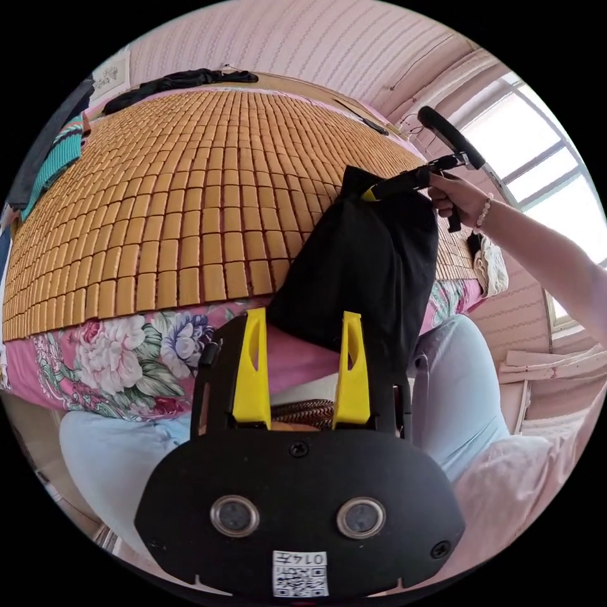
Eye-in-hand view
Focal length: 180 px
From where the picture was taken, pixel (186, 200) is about 161 mm away.
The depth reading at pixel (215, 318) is 152 mm.
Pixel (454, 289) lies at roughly 360 mm from the camera.
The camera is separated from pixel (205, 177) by 177 mm.
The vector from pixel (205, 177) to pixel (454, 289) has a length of 564 mm.
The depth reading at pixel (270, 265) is 184 mm.
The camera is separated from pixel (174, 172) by 160 mm.
